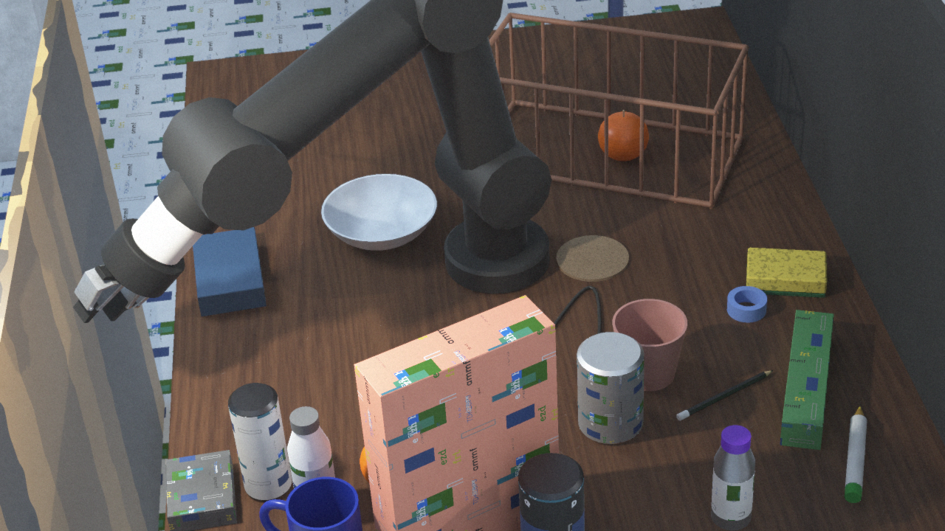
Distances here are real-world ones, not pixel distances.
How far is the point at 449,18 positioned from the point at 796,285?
0.565m

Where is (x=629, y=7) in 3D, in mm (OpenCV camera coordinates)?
(397, -655, 4092)

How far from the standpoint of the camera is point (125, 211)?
11.466 ft

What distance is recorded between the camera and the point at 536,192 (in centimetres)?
199.2

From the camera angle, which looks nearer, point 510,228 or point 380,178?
point 510,228

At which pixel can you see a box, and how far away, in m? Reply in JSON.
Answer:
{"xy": [459, 420], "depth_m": 1.586}

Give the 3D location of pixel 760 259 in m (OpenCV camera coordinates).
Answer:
(0.362, -0.008, 2.036)

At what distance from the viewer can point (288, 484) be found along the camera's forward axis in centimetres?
178.6

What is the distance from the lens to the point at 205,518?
1746 millimetres

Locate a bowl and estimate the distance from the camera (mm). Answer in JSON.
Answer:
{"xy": [379, 211], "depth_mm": 2198}

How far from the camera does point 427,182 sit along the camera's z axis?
225.7 centimetres

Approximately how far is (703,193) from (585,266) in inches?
9.07

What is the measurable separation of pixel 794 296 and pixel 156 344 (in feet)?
4.968

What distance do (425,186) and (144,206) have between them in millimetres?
1481

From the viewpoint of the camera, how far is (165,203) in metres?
1.720

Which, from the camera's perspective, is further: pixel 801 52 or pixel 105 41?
pixel 105 41

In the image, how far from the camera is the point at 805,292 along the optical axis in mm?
2011

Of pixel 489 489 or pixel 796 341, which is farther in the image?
pixel 796 341

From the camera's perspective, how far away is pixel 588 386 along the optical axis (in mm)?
1781
